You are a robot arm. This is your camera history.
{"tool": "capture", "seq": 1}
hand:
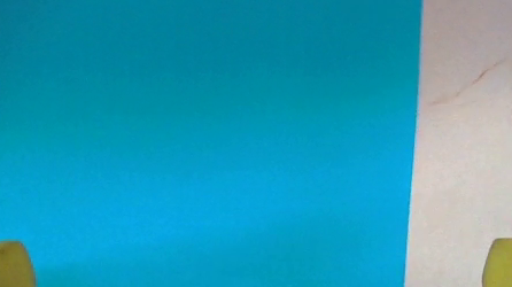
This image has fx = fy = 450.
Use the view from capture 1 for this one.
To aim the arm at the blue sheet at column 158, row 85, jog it 1 inch left and 1 inch up.
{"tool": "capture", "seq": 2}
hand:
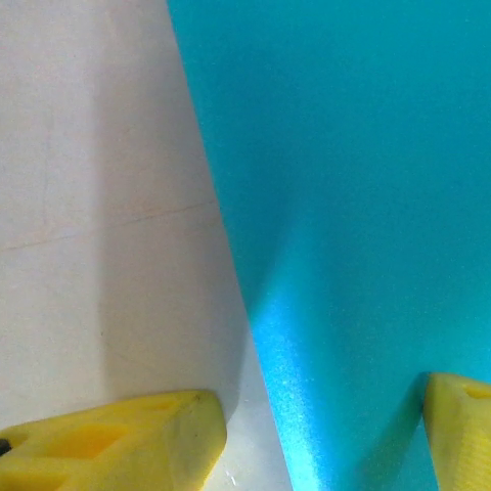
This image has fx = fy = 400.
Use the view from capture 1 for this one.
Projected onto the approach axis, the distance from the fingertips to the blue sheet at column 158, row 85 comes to 2 inches.
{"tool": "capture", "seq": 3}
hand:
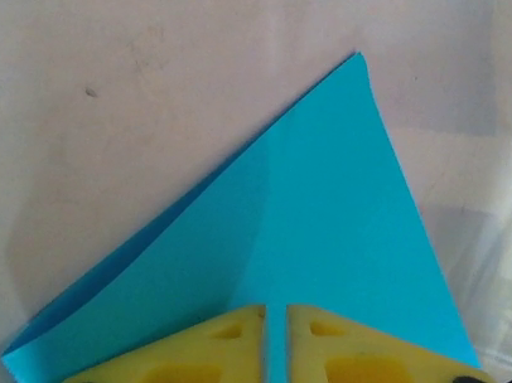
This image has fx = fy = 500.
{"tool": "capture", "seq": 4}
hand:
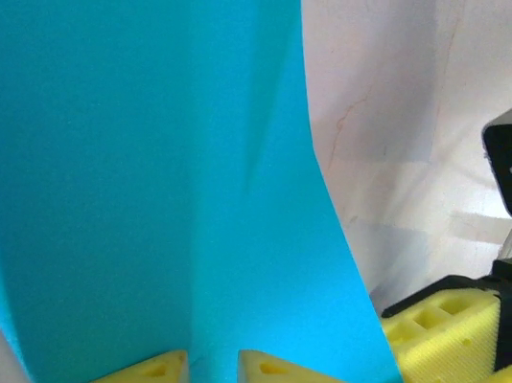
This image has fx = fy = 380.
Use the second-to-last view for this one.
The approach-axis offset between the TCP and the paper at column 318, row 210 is 1 inch.
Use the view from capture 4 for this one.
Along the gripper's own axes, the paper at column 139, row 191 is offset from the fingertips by 1 inch left, 2 inches up and 0 inches forward.
